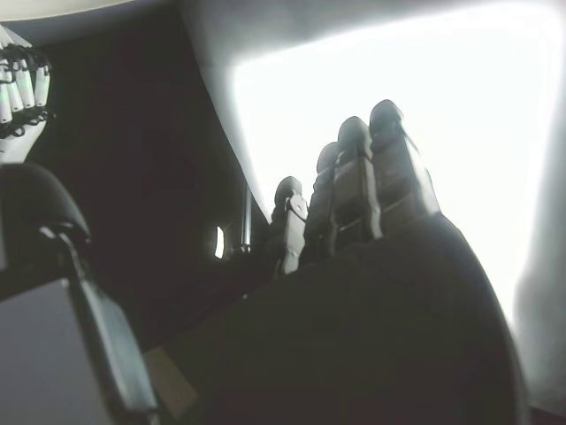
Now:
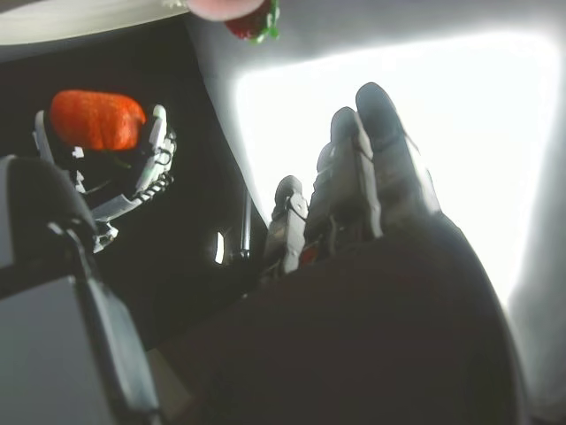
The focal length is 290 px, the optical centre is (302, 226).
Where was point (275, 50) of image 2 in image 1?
[271, 35]
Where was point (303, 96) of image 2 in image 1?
[301, 82]
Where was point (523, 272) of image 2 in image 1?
[533, 259]
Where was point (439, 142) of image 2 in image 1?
[443, 123]
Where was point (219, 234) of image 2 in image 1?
[219, 229]
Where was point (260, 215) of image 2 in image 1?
[261, 210]
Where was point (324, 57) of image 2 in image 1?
[321, 38]
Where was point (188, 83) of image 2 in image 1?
[185, 75]
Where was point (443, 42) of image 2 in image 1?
[445, 16]
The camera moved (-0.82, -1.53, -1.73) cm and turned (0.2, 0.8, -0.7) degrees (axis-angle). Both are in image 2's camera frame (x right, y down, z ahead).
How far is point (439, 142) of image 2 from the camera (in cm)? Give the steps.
Same point in image 1: (443, 123)
Lens distortion: small
With the camera's turn undone = (443, 123) rotated by (-0.2, -0.8, 0.7) degrees = (439, 127)
Parallax in y = 127 - 142 = -15 px
Pixels from centre = 127 - 226 = -99 px
Depth = (focal length · move down - pixels from centre · move ahead) / parallax = (290 · (-1.53) - (-99) · (-1.73)) / (-15) = (-443.7 - 171.27) / (-15) = -614.97 / (-15) = 41.0 cm
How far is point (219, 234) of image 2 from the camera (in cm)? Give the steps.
Same point in image 1: (219, 229)
Lens distortion: small
With the camera's turn undone = (219, 229) rotated by (-0.2, -0.8, 0.7) degrees = (215, 229)
Parallax in y = 229 - 234 = -5 px, too small to triangulate
Depth ≈ 70.8 cm
